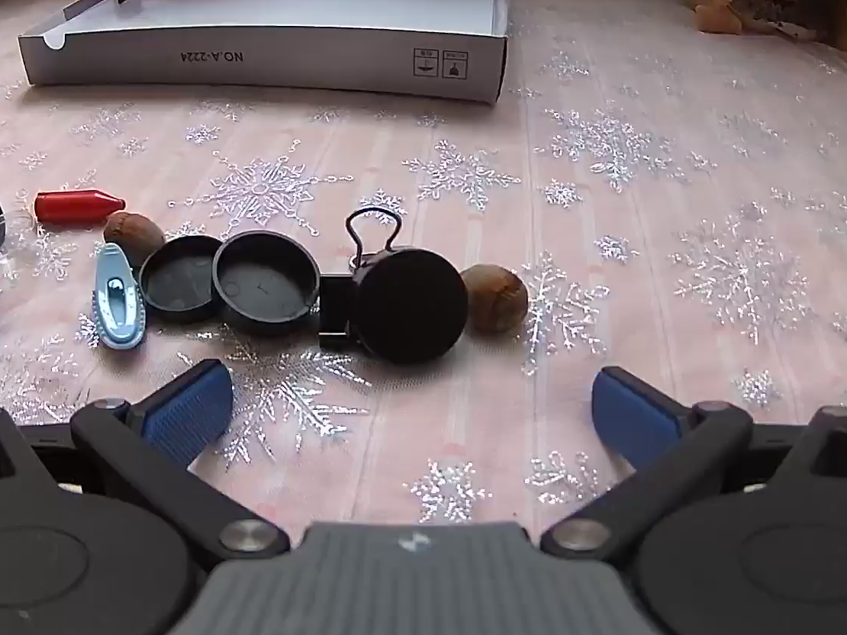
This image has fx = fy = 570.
To pick up the black round disc at pixel (408, 308), how wide is it across?
Answer: Approximately 3.2 cm.
Determine whether the red crayon at pixel (69, 208) or the black round disc at pixel (408, 308) is closer to the camera.
Answer: The black round disc.
